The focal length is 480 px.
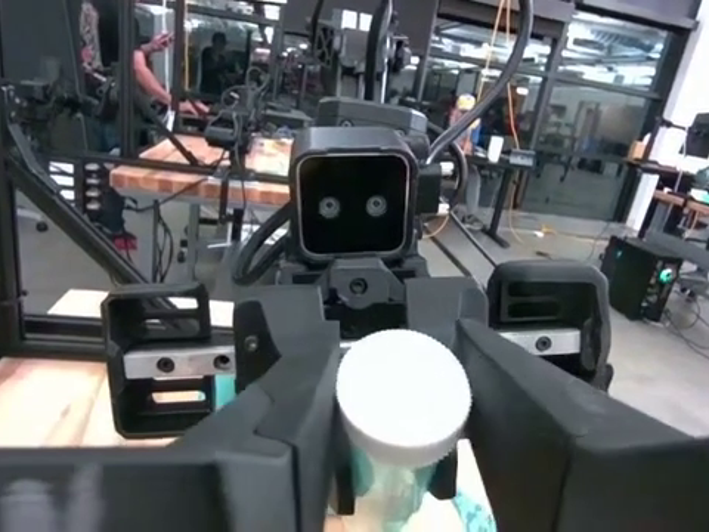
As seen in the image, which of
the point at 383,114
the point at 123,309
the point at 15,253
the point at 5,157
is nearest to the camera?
the point at 123,309

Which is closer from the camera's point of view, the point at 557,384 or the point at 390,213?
the point at 557,384

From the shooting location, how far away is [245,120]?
1469 millimetres

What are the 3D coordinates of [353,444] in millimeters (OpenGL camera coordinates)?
(0, -32, -86)

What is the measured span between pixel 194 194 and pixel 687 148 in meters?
3.67

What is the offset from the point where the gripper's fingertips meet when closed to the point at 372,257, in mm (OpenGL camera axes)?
(-4, 21, -90)

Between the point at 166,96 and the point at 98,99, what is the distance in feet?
1.37

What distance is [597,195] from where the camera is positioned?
17.176 feet

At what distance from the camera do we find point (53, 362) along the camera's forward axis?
1.825 ft

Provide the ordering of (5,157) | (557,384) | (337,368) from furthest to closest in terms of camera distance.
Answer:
(5,157) → (337,368) → (557,384)

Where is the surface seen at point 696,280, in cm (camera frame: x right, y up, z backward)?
(238.9, -9.8, -332.3)

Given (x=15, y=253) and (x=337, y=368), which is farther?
(x=15, y=253)

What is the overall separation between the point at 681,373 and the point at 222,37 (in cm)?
427.5

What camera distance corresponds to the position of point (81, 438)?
0.46 meters

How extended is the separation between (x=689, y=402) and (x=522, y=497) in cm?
279.1

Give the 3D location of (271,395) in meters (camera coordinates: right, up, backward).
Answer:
(-0.012, -0.019, -0.072)

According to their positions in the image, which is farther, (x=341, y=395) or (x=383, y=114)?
(x=383, y=114)

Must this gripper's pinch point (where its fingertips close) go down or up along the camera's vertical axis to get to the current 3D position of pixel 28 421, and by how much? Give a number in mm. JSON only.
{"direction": "down", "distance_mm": 132}

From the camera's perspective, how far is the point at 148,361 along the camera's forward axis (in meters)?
0.17

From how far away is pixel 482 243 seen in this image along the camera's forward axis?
13.830 feet

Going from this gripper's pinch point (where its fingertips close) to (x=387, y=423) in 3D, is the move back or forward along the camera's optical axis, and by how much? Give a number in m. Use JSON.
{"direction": "back", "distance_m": 0.025}

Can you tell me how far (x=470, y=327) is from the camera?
10.0 centimetres

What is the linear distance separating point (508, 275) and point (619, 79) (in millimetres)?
5946

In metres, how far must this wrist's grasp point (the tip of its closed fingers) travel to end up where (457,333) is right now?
0.01

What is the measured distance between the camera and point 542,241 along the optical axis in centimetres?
447.3

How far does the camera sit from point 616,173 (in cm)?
517.8

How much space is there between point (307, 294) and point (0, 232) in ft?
1.61
